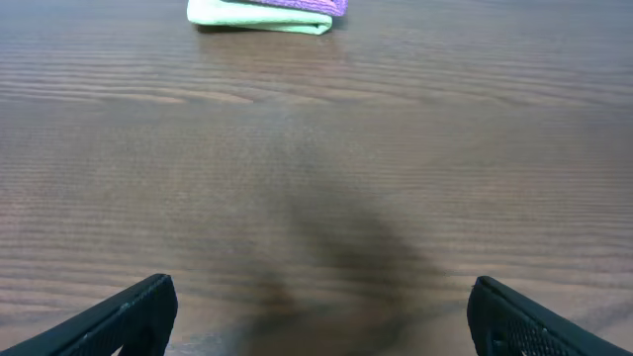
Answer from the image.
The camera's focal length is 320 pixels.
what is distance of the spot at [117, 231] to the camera 8.5 inches
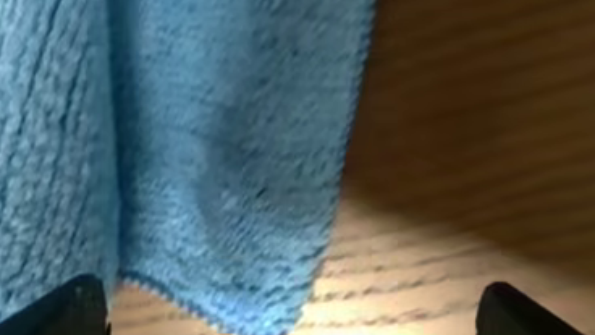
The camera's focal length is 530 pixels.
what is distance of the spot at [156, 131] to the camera 4.8 inches
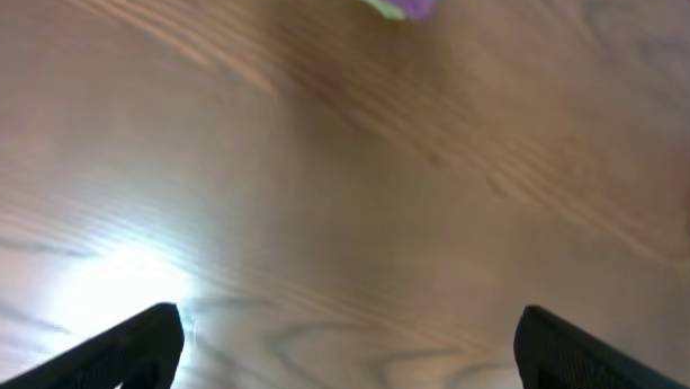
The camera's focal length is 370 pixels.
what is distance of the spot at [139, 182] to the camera 11.9 inches
